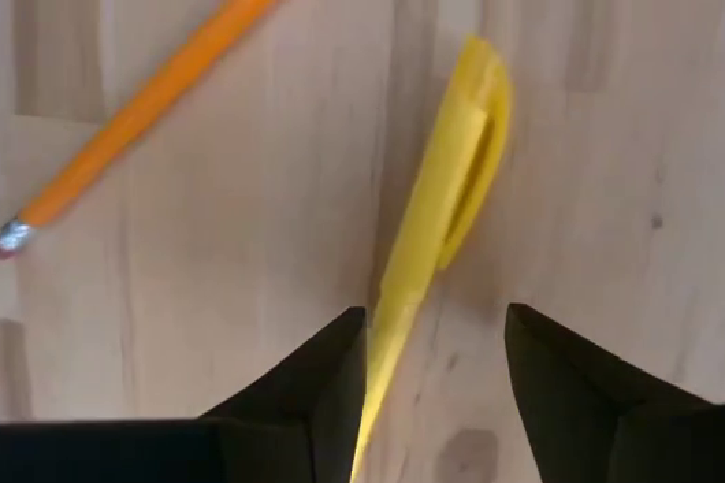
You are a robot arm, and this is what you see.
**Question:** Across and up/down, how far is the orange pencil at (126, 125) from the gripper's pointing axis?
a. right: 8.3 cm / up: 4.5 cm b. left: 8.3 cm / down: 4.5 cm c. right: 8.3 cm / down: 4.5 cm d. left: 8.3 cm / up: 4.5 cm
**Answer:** d

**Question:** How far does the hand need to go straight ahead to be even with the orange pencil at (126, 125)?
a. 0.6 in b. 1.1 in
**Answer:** b

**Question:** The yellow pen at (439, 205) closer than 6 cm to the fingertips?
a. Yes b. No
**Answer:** a

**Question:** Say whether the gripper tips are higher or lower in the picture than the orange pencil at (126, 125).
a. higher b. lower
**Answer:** b

